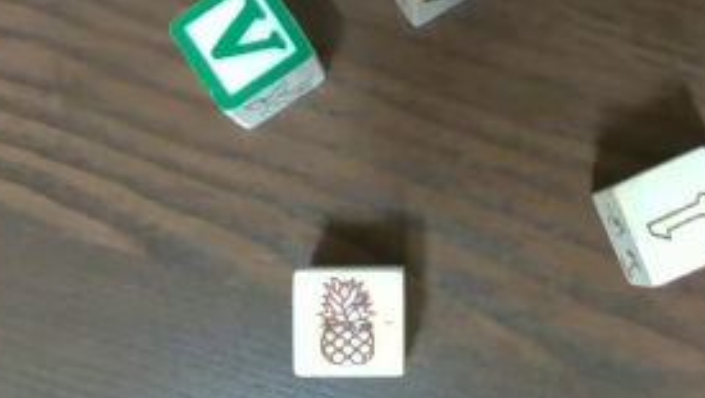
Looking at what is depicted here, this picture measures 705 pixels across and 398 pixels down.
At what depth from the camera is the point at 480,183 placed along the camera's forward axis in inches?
10.15

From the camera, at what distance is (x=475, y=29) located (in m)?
0.262

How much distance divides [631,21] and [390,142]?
3.31 inches

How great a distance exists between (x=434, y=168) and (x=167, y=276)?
0.089 meters

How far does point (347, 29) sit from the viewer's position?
265 mm

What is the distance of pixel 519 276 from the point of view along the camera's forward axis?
25.5 cm

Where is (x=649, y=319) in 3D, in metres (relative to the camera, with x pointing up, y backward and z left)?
(-0.037, -0.250, -0.093)

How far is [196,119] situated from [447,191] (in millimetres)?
81

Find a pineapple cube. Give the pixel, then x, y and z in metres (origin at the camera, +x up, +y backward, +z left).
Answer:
(352, 322), at (-0.034, -0.227, 0.000)

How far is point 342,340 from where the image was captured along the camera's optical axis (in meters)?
0.227

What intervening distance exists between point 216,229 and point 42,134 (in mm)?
62

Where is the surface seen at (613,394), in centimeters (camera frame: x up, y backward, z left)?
(-6.0, -25.0, -8.1)

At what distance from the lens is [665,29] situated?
0.257 m

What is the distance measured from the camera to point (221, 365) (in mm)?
260

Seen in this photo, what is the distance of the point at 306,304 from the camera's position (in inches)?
8.99
